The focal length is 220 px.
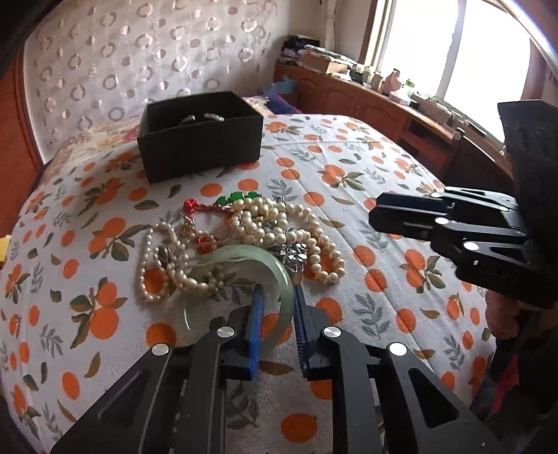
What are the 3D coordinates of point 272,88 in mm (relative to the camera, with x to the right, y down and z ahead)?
(-48, -1260, 1503)

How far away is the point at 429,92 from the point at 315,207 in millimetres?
1839

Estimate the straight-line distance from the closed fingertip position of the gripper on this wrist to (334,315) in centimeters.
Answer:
4.2

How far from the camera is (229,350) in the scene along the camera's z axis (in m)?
0.072

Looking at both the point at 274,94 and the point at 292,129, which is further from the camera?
the point at 274,94

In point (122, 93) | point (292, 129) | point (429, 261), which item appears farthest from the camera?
point (122, 93)

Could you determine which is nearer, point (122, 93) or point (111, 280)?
point (111, 280)

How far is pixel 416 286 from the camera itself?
158 millimetres

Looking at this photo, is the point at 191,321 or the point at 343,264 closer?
the point at 191,321

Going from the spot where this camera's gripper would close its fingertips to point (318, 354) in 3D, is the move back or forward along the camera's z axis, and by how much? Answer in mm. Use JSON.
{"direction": "back", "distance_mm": 61}

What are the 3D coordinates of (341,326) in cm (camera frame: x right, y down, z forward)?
(4.2, 5.9, 13.1)

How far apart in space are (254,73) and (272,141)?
203.7cm

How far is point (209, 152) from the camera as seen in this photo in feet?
0.647

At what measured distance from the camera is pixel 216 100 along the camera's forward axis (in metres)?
0.255

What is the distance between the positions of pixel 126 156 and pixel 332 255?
28.4cm

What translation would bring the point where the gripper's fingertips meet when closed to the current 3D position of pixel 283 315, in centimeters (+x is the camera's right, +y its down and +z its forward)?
(0.3, 0.8, -1.7)

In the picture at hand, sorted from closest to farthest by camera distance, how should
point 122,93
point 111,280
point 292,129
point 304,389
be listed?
point 304,389, point 111,280, point 292,129, point 122,93

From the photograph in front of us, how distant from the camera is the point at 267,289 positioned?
14.2 cm

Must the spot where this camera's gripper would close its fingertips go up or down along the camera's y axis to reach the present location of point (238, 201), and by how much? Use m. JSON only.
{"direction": "up", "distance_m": 0.063}

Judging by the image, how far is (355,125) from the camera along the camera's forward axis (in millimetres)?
379

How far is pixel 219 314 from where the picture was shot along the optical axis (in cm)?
12.6

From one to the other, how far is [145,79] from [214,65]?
0.639m

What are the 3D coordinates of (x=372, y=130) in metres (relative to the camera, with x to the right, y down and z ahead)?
(0.196, -0.224, 0.379)

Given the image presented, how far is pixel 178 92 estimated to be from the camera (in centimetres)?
146.5

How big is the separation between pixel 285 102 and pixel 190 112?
1.168 metres

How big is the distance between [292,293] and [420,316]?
0.385 ft

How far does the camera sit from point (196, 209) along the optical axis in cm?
17.7
